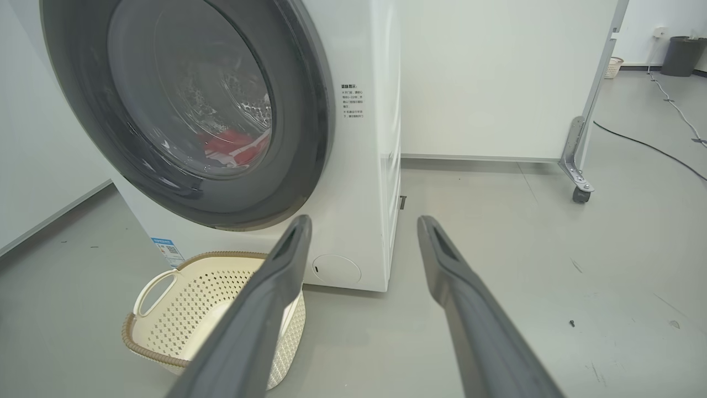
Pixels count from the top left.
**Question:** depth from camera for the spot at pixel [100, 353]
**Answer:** The spot at pixel [100, 353] sits about 51.9 centimeters away.

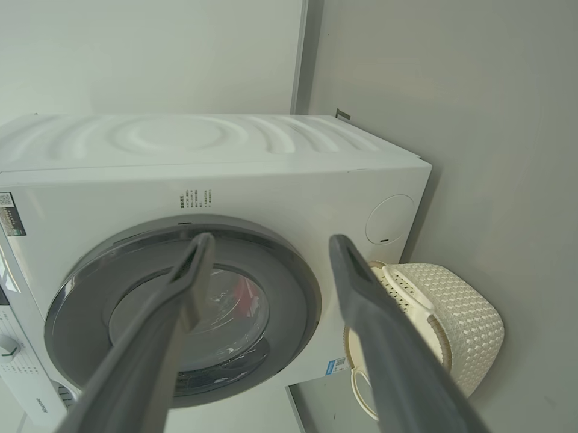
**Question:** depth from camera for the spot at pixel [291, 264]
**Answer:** The spot at pixel [291, 264] sits about 39.6 centimeters away.

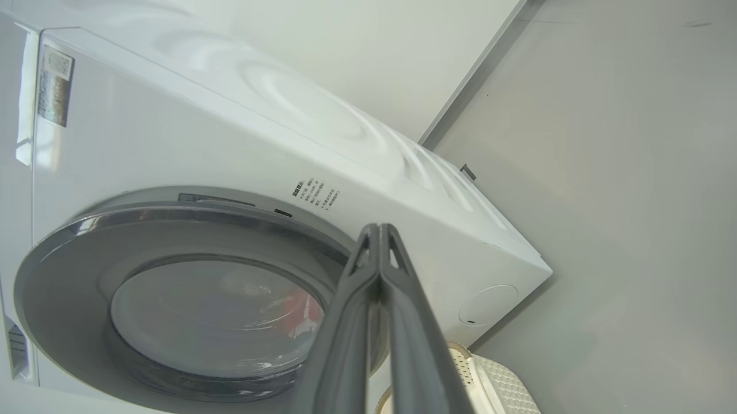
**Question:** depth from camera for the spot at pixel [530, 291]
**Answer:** The spot at pixel [530, 291] sits about 40.1 centimeters away.

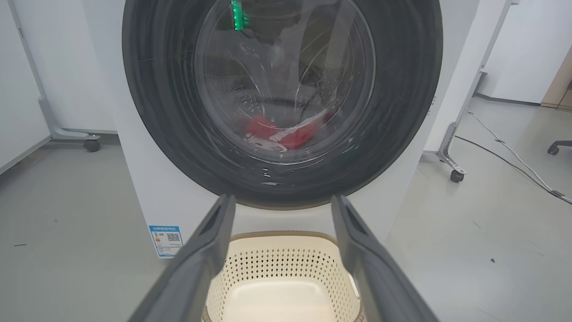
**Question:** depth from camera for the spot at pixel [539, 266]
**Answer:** The spot at pixel [539, 266] sits about 63.7 centimeters away.

